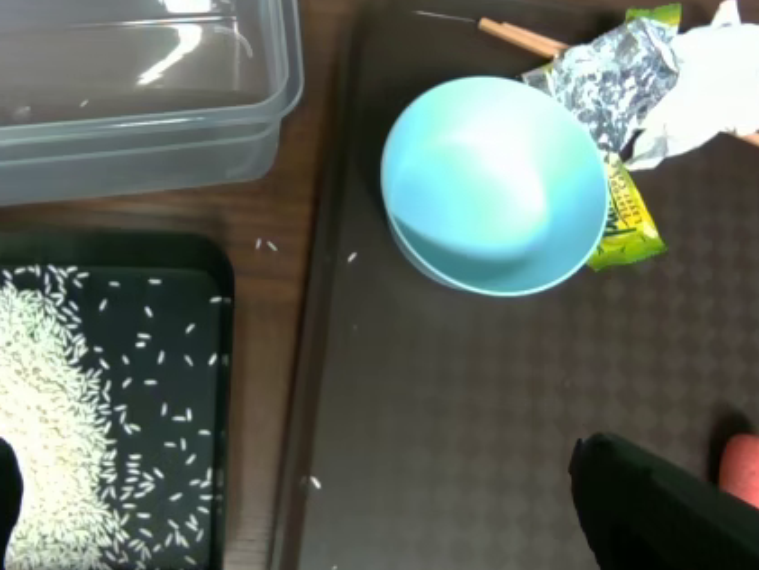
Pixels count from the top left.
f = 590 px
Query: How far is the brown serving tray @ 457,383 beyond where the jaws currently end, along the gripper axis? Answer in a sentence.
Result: Depth-wise, along the approach, the brown serving tray lies in front of the fingers by 188 mm.
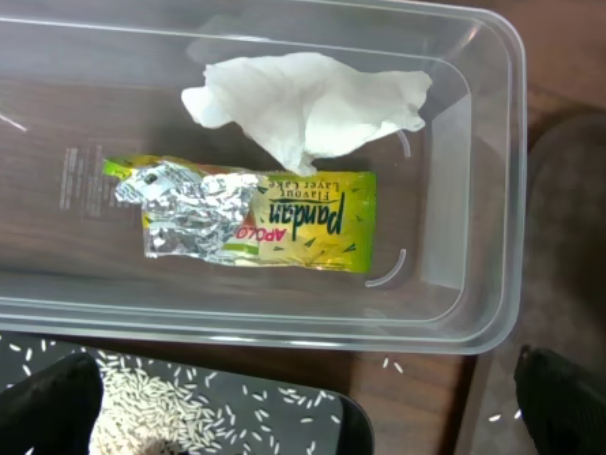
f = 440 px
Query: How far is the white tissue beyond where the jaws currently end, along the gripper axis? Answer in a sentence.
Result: Depth-wise, along the approach, the white tissue lies in front of the fingers by 137 mm.
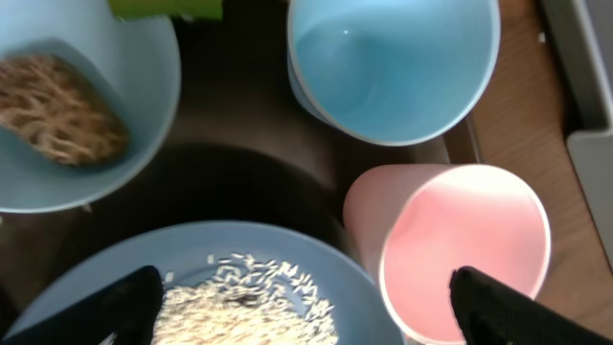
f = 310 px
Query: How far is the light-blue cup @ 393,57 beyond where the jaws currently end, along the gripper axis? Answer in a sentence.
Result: Depth-wise, along the approach, the light-blue cup @ 393,57 lies in front of the fingers by 106 mm.
